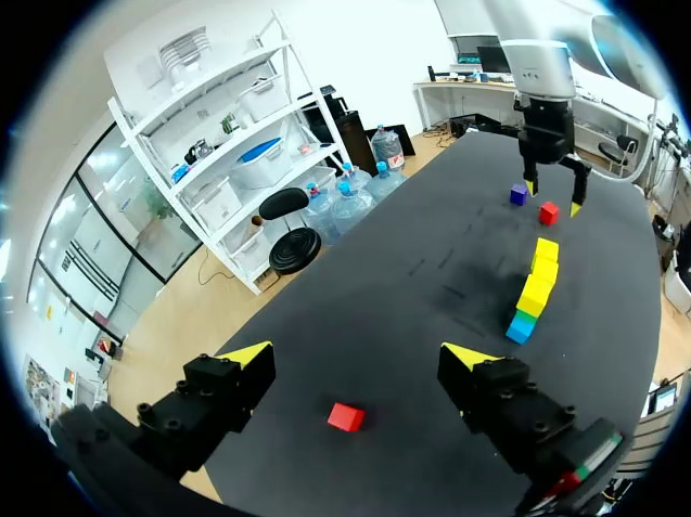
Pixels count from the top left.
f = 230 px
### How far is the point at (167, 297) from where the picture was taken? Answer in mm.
2291 mm

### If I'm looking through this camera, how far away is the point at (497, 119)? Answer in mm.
2091 mm

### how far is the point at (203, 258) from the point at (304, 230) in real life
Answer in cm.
198.9 cm

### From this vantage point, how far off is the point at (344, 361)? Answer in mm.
301 mm

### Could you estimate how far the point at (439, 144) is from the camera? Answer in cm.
216.8 cm

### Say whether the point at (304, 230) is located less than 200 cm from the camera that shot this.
yes

